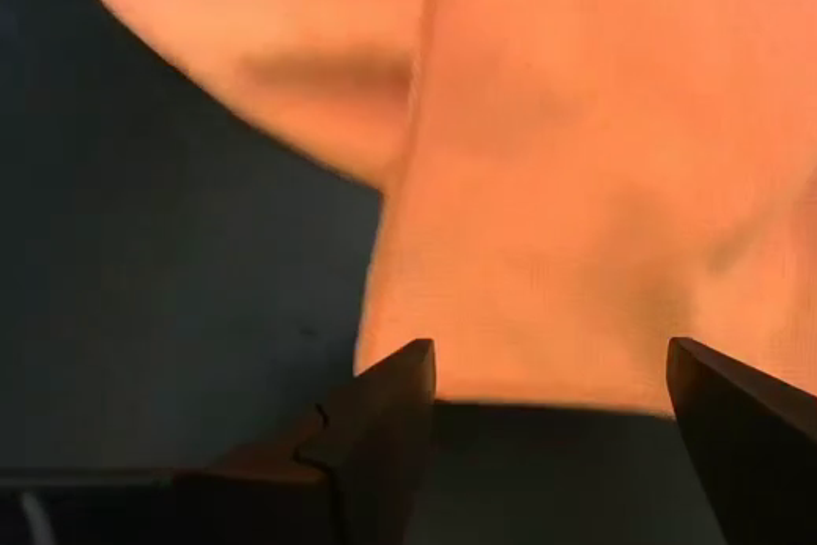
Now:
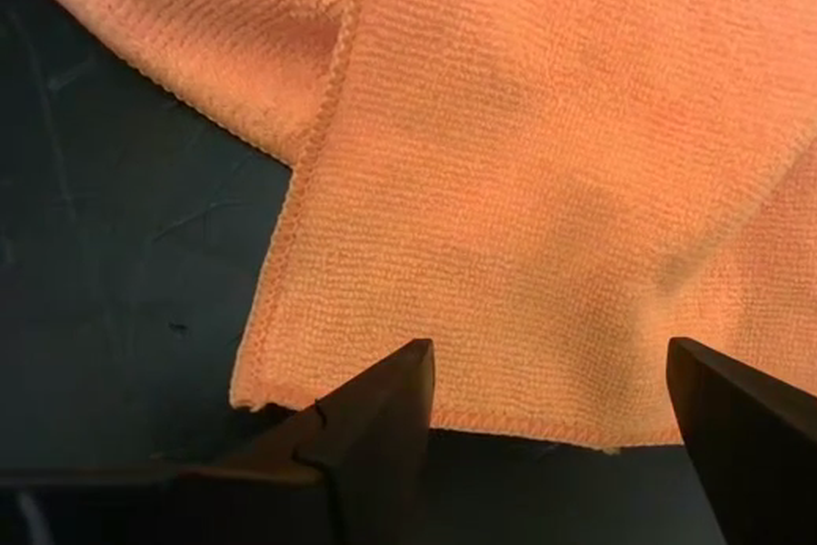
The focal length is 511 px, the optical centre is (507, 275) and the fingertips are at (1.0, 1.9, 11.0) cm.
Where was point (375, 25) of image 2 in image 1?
[442, 62]
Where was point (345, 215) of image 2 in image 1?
[430, 229]
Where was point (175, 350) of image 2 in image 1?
[305, 351]
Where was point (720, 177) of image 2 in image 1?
[759, 166]
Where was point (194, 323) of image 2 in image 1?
[320, 329]
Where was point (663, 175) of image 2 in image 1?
[705, 170]
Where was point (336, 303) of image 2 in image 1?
[427, 306]
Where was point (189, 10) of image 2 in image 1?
[293, 80]
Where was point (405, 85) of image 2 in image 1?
[471, 112]
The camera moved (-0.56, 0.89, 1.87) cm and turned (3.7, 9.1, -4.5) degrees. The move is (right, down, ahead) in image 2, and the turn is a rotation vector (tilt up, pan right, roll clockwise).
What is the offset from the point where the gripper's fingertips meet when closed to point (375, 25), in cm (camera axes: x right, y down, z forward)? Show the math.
Same point in image 1: (442, 62)
Lens distortion: small
Without the rotation = (442, 62) rotated by (-3.7, -9.1, 4.5) degrees = (376, 86)
Shift in y = 86 - 25 = 61 px
Pixels from centre = 86 - 275 = -189 px
Depth = (focal length * move down - pixels from centre * move ahead) / shift = (511 * 0.89 - (-189) * 1.87) / 61 = (454.79 - (-353.43)) / 61 = 808.22 / 61 = 13.2 cm
Right of the camera = (x - centre x) * depth / focal length = (375 - 507) * 13.2 / 511 = -3.4 cm
Down from the camera = (y - centre y) * depth / focal length = (25 - 275) * 13.2 / 511 = -6.5 cm
Offset = (right, down, depth) - fingertips = (-3.4, -6.5, 13.2) - (1.0, 1.9, 11.0) = (-4.4, -8.4, 2.2) cm
Would the fingertips close on that exact spot? no
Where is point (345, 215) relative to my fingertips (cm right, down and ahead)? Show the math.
Same point in image 1: (430, 229)
Lens distortion: small
Without the rotation = (430, 229) rotated by (-3.7, -9.1, 4.5) degrees = (348, 252)
Shift in y = 252 - 215 = 37 px
Pixels from centre = 252 - 275 = -23 px
Depth = (focal length * move down - pixels from centre * move ahead) / shift = (511 * 0.89 - (-23) * 1.87) / 37 = (454.79 - (-43.01)) / 37 = 497.8 / 37 = 13.5 cm
Right of the camera = (x - centre x) * depth / focal length = (345 - 507) * 13.5 / 511 = -4.3 cm
Down from the camera = (y - centre y) * depth / focal length = (215 - 275) * 13.5 / 511 = -1.6 cm
Offset = (right, down, depth) - fingertips = (-4.3, -1.6, 13.5) - (1.0, 1.9, 11.0) = (-5.3, -3.5, 2.5) cm
Would the fingertips close on that exact spot? no
